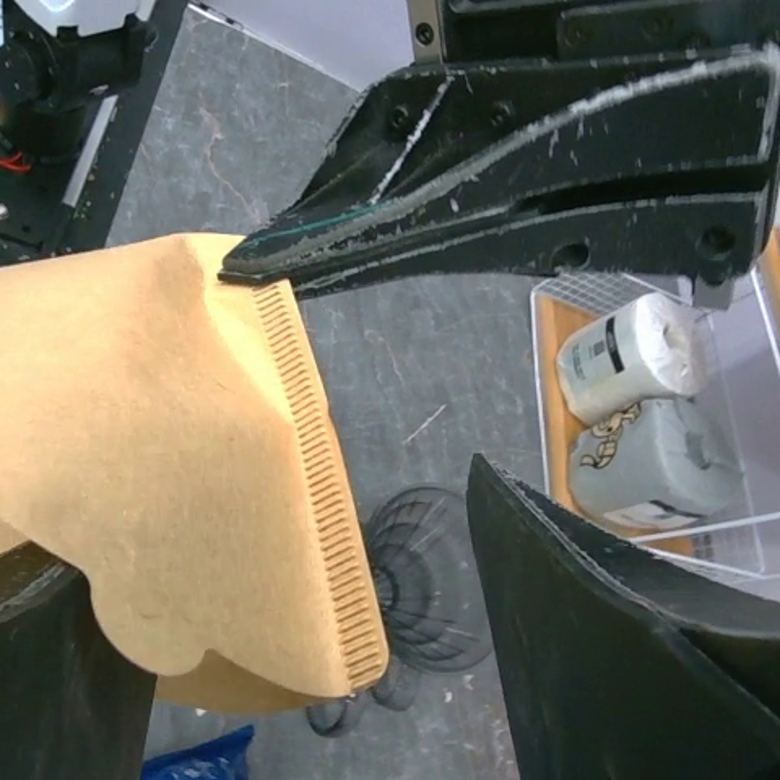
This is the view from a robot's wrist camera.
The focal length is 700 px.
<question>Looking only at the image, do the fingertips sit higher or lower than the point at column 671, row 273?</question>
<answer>Lower.</answer>
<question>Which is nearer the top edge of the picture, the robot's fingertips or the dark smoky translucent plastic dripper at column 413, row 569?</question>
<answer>The robot's fingertips.</answer>
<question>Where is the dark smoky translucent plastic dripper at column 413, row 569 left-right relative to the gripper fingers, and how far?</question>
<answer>5.3 centimeters right.</answer>
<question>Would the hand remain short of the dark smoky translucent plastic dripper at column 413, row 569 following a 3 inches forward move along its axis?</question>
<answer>Yes</answer>
